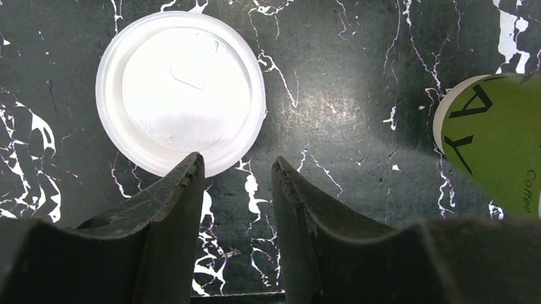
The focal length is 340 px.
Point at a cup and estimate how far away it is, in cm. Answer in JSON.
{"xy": [504, 126], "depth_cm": 15.0}
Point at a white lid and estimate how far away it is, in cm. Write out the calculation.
Location: (182, 91)
Edge pixels: (96, 94), (264, 94)
Size in pixels = 264 - 96 = 168 px
Physical size: about 9.2 cm
Depth = focal length * physical size / size in pixels = 340 * 9.2 / 168 = 18.6 cm
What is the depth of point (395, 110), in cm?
21.4
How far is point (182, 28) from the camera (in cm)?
18.0
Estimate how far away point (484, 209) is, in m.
0.233
